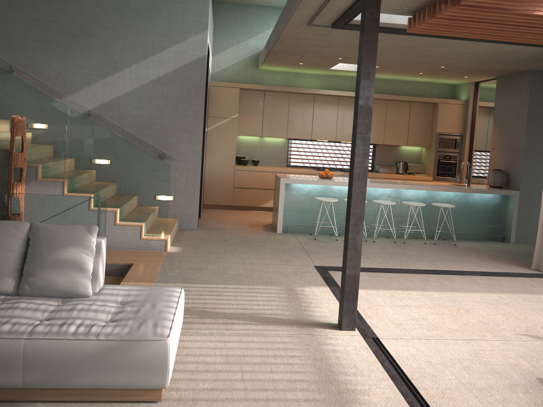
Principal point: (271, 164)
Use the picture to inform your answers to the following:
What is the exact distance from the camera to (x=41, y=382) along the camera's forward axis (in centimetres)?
259

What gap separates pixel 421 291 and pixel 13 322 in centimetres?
401

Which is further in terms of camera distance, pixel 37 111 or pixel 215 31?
pixel 215 31

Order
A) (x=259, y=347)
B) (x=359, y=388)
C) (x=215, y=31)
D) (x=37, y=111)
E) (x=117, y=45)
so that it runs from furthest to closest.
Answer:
(x=215, y=31) → (x=117, y=45) → (x=37, y=111) → (x=259, y=347) → (x=359, y=388)

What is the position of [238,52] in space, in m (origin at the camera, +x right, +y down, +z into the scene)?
(-0.69, -2.38, 9.96)

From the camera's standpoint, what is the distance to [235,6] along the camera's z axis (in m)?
9.88

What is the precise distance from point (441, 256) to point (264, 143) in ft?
15.2

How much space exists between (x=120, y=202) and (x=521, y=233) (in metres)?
6.60

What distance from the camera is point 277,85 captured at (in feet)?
33.1

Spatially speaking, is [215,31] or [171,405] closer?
[171,405]

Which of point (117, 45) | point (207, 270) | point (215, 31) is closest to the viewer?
point (207, 270)

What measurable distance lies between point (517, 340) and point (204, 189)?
6555 millimetres

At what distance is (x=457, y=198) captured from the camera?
8061 millimetres

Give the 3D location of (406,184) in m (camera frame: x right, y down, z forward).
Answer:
(2.29, 0.34, 7.93)

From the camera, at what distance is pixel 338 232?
7.88 metres

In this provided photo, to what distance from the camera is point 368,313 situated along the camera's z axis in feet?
14.4

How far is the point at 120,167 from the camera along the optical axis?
5.98m

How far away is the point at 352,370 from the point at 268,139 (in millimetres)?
7211

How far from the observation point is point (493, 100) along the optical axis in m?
10.6

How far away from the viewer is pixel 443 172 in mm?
9984

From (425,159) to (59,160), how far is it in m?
7.53

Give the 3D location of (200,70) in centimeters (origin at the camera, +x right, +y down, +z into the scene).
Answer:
(-110, -146, 730)

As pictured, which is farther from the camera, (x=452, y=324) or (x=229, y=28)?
(x=229, y=28)
